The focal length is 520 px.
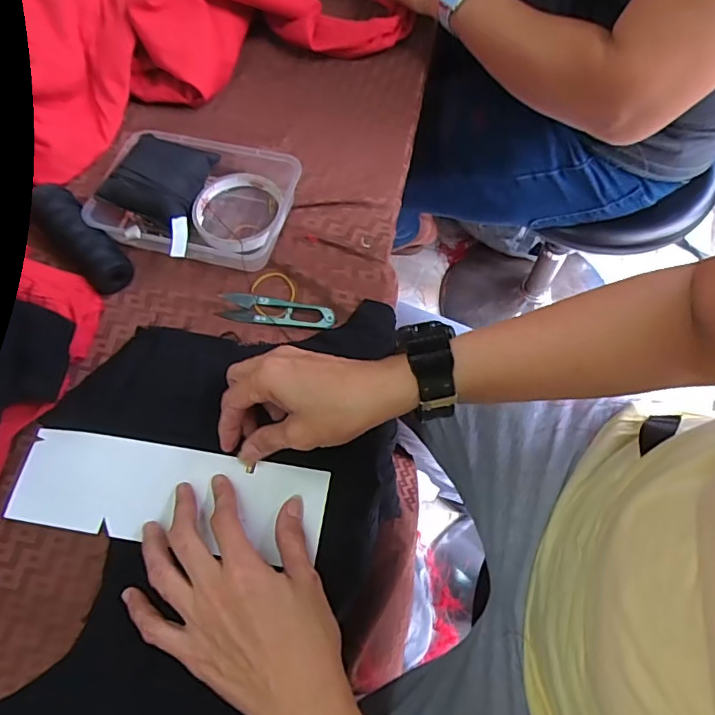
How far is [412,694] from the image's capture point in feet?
1.542

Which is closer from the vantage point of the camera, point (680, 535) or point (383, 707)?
point (680, 535)

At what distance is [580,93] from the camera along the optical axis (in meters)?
0.478

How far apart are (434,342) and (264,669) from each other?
0.217 meters

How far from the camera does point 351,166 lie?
1.722 ft

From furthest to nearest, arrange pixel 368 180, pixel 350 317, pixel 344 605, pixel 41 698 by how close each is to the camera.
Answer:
pixel 344 605, pixel 368 180, pixel 350 317, pixel 41 698

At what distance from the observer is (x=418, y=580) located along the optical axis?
93.1 cm

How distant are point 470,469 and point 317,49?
1.593 feet

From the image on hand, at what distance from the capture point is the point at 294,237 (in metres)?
0.485

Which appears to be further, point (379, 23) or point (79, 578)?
point (379, 23)

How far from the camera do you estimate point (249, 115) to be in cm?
54.0

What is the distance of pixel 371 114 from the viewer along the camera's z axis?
22.13 inches

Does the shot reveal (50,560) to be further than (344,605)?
No

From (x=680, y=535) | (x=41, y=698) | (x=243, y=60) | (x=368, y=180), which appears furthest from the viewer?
(x=243, y=60)

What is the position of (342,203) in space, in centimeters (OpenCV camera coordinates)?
(-1.5, -14.8, 50.0)

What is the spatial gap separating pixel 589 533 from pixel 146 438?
0.341m

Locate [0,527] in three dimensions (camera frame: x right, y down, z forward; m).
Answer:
(-0.263, 0.125, 0.382)

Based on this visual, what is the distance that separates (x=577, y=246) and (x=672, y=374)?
43.6 centimetres

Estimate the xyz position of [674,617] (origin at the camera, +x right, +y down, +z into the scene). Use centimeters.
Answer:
(16.8, 13.8, 27.5)

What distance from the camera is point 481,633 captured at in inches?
18.39

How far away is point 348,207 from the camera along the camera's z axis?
1.636 feet

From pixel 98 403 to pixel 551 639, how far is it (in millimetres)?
390

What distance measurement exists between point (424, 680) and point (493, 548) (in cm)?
13.5
